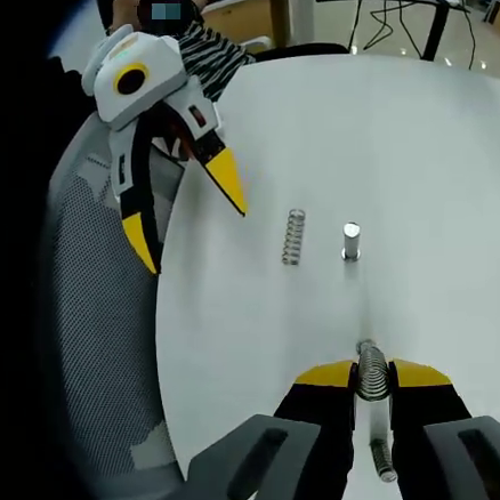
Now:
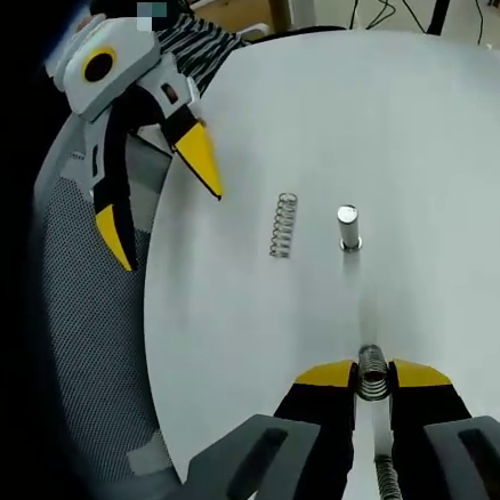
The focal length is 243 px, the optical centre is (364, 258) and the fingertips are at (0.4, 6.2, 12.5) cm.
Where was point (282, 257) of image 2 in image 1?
[292, 264]
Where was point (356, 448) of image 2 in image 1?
[355, 447]
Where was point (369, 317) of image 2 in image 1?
[367, 321]
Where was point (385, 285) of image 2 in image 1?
[381, 292]
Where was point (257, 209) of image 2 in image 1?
[269, 222]
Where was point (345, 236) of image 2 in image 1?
[347, 247]
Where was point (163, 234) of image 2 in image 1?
[177, 240]
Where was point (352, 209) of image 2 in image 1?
[355, 226]
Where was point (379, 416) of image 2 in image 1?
[378, 414]
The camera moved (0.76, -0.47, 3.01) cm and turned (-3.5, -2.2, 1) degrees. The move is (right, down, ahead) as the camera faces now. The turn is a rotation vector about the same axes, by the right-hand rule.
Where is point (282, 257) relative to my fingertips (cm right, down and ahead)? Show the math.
In image 1: (292, 264)
Lens distortion: small
Corrected for the turn = (292, 264) rotated by (3.5, 2.2, -1) degrees = (302, 250)
Disparity in x = 302 - 282 = 20 px
Pixels from centre = 302 - 364 = -62 px
Depth = (focal length × move right - pixels from centre × move ahead) / disparity = (243 × 0.76 - (-62) × 3.01) / 20 = (184.68 - (-186.62)) / 20 = 371.3 / 20 = 18.6 cm
Right of the camera ≈ -6.5 cm
Down from the camera ≈ -0.1 cm
From the fingertips = (right, down, depth) - fingertips = (-6.5, -0.1, 18.6) - (0.4, 6.2, 12.5) = (-6.9, -6.3, 6.1) cm
Is that point where the fingertips would close? no
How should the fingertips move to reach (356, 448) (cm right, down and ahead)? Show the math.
In image 1: (355, 447)
Lens distortion: too large to triangulate
Depth by eye ≈ 14.7 cm
Right of the camera ≈ -0.6 cm
Down from the camera ≈ 14.8 cm
From the fingertips = (right, down, depth) - fingertips = (-0.6, 14.8, 14.7) - (0.4, 6.2, 12.5) = (-1.0, 8.6, 2.2) cm
Is that point where the fingertips would close? no
